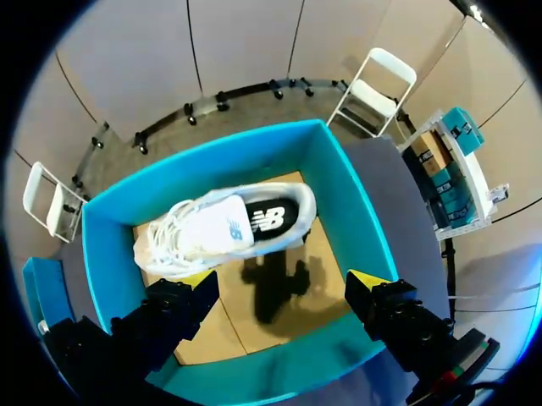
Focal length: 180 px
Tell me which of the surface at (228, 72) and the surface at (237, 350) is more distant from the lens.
The surface at (228, 72) is further.
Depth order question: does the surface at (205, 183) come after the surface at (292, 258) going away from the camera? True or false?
False
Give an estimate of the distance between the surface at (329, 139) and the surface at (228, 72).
Straight line: 1434 mm.
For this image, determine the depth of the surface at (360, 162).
That's 378 mm.
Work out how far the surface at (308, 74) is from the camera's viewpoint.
Around 1406 mm.
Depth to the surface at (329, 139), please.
The surface at (329, 139) sits about 207 mm away.
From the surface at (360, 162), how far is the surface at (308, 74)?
About 1615 mm apart.
